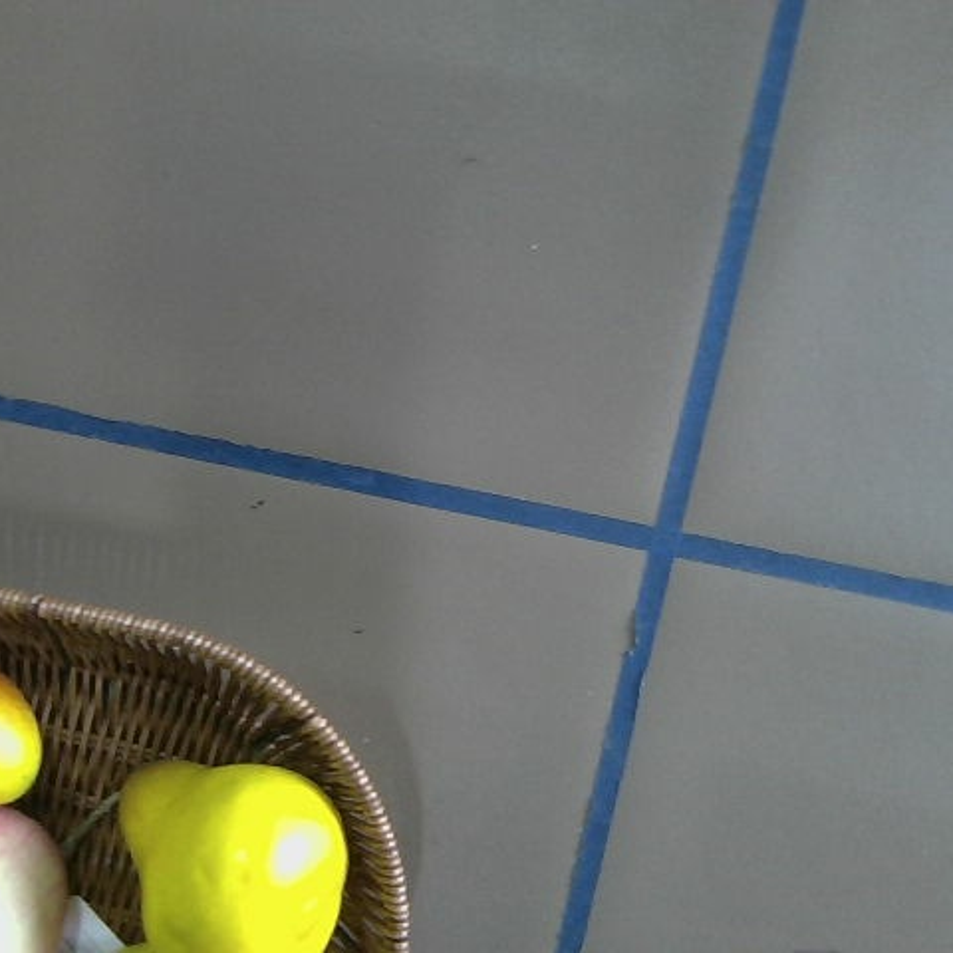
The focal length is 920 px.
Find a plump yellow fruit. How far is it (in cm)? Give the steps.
Location: (239, 844)
Opposite edges: (134, 857), (346, 857)
Size in pixels = 346 - 134 = 212 px
True size ≈ 7.4 cm
Depth = focal length * true size / size in pixels = 920 * 7.4 / 212 = 32.1 cm
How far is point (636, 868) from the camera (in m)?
0.368
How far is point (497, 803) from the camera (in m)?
0.369
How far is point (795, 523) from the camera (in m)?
0.351
